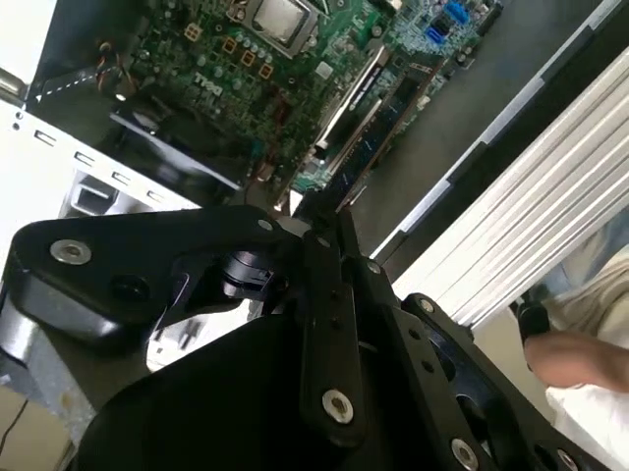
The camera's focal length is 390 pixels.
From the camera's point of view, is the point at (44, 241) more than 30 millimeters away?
yep
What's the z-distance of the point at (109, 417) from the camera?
5.3 centimeters
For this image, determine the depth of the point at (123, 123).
23.3 centimeters
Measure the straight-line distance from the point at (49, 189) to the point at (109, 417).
45.2 centimeters
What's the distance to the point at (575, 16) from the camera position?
23.6 centimeters
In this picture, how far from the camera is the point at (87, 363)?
6.3 centimeters
